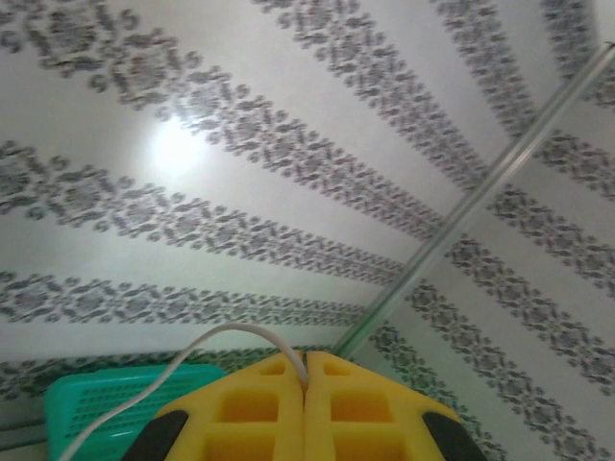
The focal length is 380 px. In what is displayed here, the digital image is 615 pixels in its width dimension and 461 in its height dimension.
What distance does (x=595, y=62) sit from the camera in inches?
27.78

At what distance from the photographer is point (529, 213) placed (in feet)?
2.455

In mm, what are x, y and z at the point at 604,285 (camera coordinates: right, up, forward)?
(533, -91, 655)

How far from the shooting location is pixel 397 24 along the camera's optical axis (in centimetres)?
43.5

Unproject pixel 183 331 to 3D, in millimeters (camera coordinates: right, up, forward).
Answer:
(-179, -149, 572)

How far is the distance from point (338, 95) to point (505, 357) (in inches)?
23.94

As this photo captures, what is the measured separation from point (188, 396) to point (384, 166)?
55.9 centimetres

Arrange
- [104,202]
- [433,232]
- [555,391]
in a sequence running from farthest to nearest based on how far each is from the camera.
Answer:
[433,232] > [555,391] > [104,202]

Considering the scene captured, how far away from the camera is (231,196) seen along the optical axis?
461 millimetres

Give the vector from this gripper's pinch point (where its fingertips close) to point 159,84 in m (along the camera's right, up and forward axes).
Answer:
(-0.126, 0.166, 0.238)

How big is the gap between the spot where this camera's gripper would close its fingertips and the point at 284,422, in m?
0.030

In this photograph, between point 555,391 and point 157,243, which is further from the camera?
point 555,391

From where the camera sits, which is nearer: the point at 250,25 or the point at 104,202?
the point at 250,25

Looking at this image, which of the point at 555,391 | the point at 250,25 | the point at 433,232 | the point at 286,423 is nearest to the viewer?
the point at 286,423

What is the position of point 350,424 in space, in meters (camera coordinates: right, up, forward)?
(0.008, -0.031, 0.062)

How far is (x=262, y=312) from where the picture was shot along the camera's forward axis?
2.184ft

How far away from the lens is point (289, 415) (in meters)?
0.067

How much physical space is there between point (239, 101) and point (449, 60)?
31.9 cm

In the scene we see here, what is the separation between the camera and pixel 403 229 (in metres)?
0.750

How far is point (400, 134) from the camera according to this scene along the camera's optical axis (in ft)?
1.850

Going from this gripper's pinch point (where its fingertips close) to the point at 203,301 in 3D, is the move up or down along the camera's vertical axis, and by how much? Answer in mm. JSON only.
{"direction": "down", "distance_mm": 65}

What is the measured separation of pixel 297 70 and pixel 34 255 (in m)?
0.325

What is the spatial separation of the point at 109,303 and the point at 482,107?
2.117 feet

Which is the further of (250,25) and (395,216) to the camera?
(395,216)

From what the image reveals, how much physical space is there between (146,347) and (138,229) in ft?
0.722

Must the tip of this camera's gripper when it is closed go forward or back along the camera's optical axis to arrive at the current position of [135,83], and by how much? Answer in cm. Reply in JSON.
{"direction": "forward", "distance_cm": 22.7}

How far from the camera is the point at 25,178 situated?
12.54 inches
